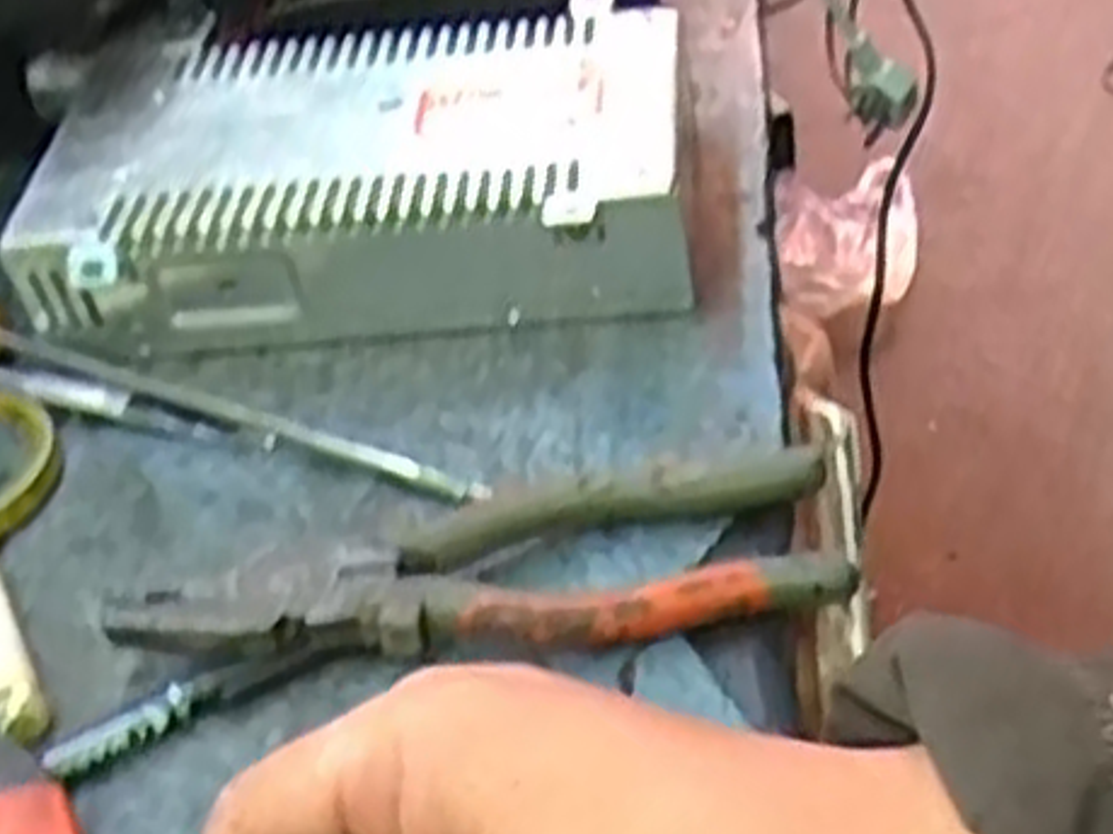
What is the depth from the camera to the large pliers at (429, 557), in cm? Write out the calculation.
Edge pixels: (102, 611), (820, 489)
Real size parallel to the image plane ≈ 19.7 cm
Size in pixels = √((820 - 102)² + (611 - 489)²) = 728 px
Focal length ≈ 1640 px
Depth = focal length · real size / size in pixels = 1640 · 19.7 / 728 = 44.4 cm
